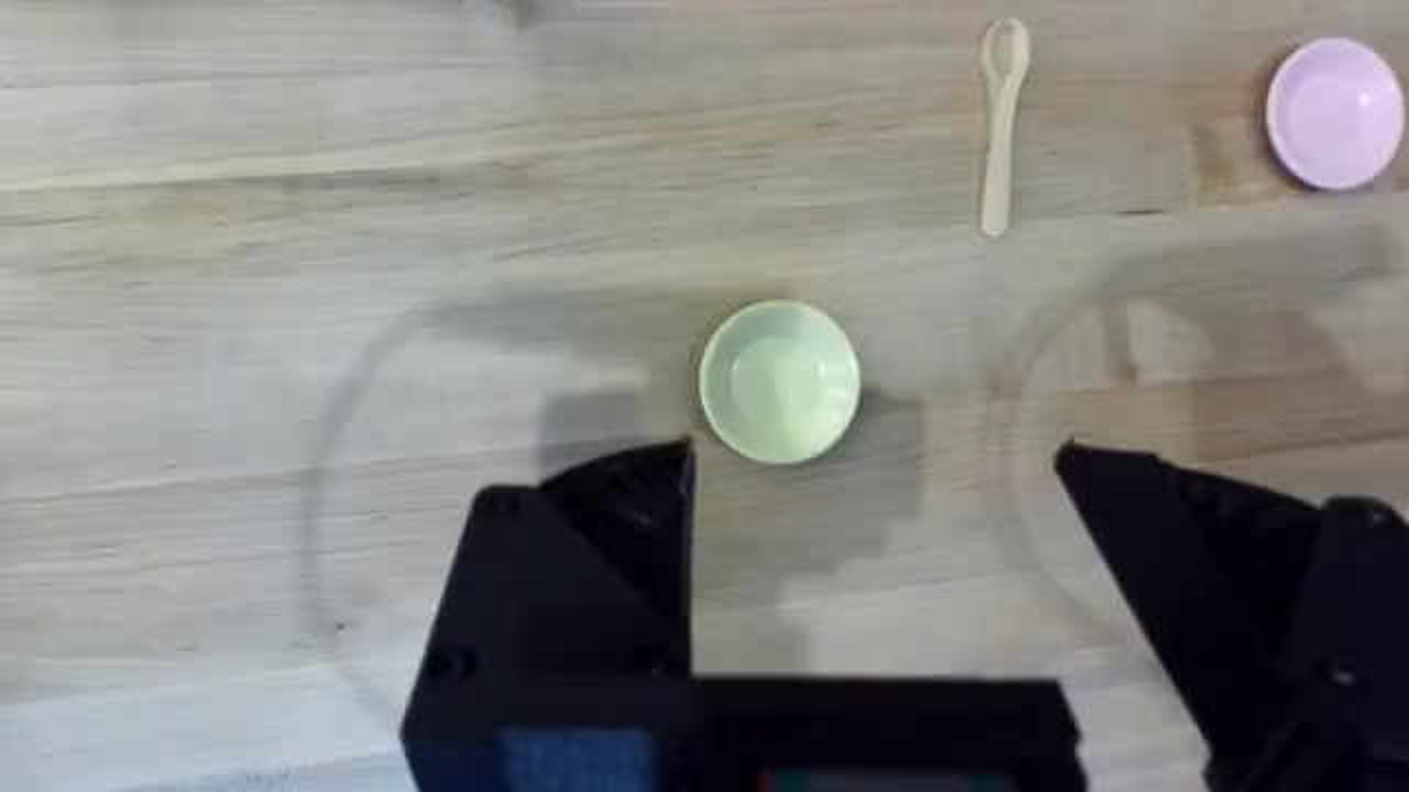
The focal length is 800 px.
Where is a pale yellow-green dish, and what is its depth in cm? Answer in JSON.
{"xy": [780, 370], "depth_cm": 39.8}
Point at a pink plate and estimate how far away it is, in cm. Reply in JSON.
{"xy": [1333, 97], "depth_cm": 43.1}
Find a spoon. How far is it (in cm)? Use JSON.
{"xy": [1005, 80], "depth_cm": 41.1}
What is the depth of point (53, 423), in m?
0.36
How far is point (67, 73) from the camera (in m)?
0.36
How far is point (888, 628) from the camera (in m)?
0.41
